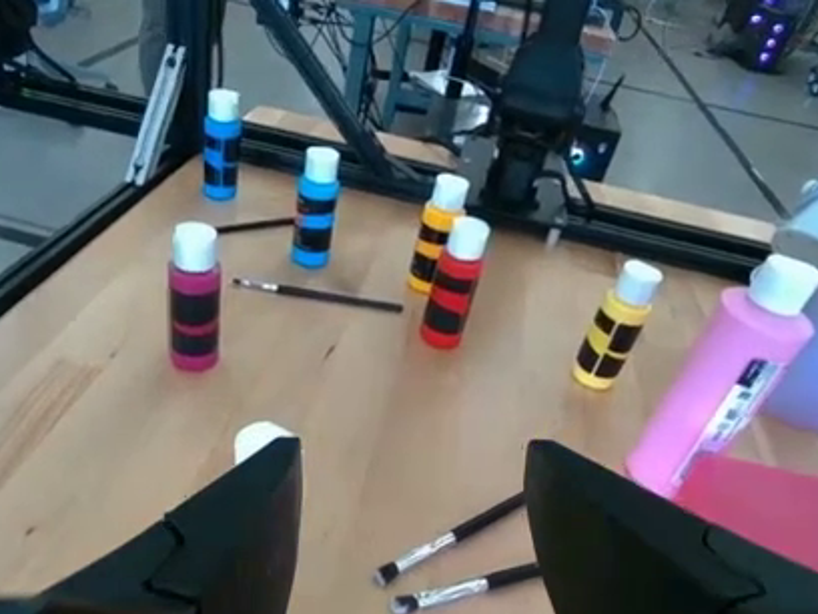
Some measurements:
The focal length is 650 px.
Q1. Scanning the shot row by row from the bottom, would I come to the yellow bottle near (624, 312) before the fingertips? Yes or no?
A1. No.

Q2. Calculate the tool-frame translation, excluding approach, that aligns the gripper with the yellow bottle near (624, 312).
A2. It's 17.5 centimetres right and 7.6 centimetres down in the gripper's frame.

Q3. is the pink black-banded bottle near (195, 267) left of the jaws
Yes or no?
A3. yes

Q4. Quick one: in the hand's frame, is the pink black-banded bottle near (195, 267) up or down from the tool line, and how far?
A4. The gripper should go 3.4 centimetres down.

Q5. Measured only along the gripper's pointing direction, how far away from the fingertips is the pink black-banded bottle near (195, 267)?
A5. 29.8 centimetres in the pointing direction.

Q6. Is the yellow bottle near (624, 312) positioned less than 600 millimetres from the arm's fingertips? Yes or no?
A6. yes

